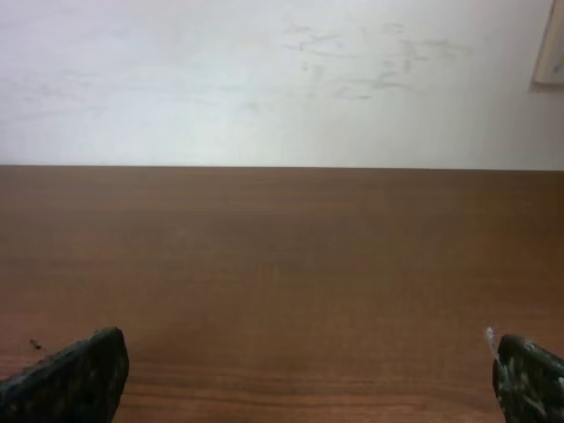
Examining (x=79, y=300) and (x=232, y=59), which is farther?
(x=232, y=59)

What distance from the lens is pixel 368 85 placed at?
0.553 meters

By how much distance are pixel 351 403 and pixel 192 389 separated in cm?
11.5

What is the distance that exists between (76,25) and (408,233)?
1.750 ft

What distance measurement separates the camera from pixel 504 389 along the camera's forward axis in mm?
85

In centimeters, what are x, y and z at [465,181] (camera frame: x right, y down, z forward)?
(28.3, -4.6, 56.2)

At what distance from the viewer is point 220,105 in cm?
58.8

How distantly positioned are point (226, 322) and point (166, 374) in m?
0.064

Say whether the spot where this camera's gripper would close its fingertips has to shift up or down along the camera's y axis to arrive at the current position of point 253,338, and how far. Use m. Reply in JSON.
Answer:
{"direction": "down", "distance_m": 0.071}

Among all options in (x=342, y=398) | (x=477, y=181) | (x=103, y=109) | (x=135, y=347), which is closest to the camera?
(x=342, y=398)

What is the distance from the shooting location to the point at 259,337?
321 mm

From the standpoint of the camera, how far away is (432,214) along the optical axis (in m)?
0.482

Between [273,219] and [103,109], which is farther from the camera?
[103,109]

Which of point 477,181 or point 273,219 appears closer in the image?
point 273,219

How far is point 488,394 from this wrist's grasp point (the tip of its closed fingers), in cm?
23.9

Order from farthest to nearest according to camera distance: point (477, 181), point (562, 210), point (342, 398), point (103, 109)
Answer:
1. point (103, 109)
2. point (477, 181)
3. point (562, 210)
4. point (342, 398)

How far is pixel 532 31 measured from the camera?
0.493m

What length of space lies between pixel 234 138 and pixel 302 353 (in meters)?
0.396

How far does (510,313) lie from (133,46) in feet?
1.901

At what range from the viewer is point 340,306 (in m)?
0.347

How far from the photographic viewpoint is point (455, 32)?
1.657 ft

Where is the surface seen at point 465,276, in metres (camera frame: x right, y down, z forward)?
(0.187, 0.066, 0.373)

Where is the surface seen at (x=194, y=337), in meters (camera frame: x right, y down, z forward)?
(-0.072, 0.105, 0.325)

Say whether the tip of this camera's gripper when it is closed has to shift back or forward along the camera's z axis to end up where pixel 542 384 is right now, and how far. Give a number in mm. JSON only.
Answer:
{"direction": "back", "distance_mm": 23}

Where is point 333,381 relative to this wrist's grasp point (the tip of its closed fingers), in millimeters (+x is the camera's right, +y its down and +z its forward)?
(31, 92, 186)

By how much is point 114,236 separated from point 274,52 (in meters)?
0.327

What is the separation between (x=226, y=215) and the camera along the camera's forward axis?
49.8cm
